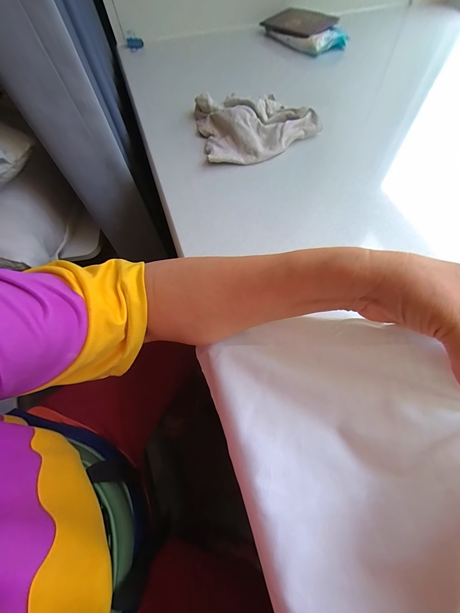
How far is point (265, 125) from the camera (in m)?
0.40
